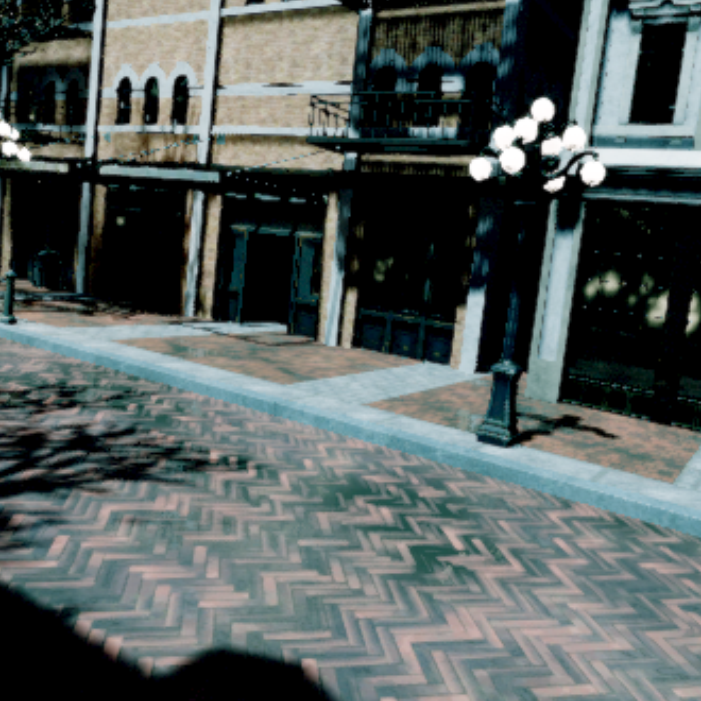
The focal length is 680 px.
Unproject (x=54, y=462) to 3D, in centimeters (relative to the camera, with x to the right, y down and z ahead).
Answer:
(-246, 92, 597)

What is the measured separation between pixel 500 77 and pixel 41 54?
44.3 feet

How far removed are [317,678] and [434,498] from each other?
275cm

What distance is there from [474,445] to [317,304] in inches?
283

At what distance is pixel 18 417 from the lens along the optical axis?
7.15m

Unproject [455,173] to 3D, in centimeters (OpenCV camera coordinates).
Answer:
(191, -318, 1190)

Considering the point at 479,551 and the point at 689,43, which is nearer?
the point at 479,551

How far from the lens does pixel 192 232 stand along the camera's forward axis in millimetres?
15554

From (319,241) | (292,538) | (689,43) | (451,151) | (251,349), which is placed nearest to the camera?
(292,538)

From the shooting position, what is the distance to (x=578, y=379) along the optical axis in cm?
990

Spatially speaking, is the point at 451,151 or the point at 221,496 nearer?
the point at 221,496

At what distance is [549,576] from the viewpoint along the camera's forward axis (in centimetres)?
461

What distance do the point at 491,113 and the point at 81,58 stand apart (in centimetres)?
1201

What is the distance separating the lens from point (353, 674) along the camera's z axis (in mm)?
3400

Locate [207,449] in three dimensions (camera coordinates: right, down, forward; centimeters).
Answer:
(-135, 93, 669)

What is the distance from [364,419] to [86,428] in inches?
114

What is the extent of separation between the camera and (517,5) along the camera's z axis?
35.7 ft

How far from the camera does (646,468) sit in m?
7.05

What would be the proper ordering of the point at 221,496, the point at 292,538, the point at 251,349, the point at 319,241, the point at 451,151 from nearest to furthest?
the point at 292,538, the point at 221,496, the point at 451,151, the point at 251,349, the point at 319,241

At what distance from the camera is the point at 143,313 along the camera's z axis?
50.7 feet

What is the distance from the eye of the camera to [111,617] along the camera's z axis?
3.74m

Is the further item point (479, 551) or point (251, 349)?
point (251, 349)

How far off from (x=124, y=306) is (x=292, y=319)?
442 cm
